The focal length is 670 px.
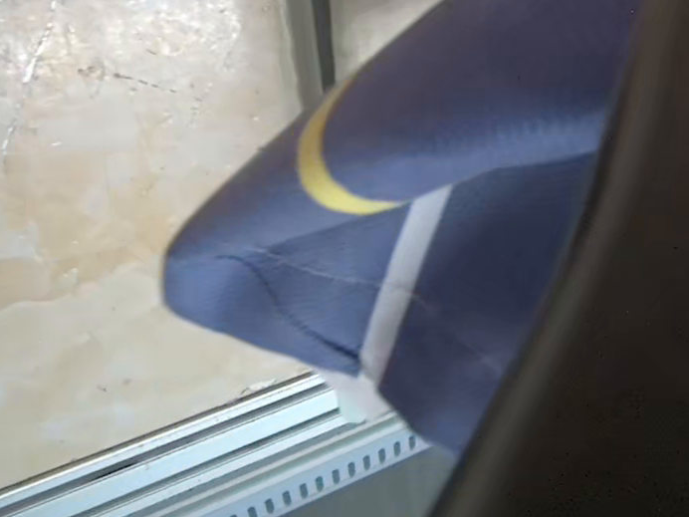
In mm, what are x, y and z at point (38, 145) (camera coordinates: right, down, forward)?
(-101, -39, 261)

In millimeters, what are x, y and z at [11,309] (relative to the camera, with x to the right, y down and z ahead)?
(-121, 14, 303)

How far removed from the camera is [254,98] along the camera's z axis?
0.940 ft

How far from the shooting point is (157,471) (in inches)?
16.59

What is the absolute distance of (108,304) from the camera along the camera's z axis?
31.3 cm

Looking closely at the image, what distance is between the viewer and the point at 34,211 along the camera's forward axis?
0.263 meters

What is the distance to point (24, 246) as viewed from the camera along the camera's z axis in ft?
0.866

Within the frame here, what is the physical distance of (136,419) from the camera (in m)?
0.362

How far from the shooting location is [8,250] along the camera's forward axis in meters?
0.263

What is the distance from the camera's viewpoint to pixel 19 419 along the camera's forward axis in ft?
1.129

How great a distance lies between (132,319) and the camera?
32.3 centimetres

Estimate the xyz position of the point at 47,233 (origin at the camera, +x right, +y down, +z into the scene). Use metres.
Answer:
(-0.098, -0.011, 0.266)
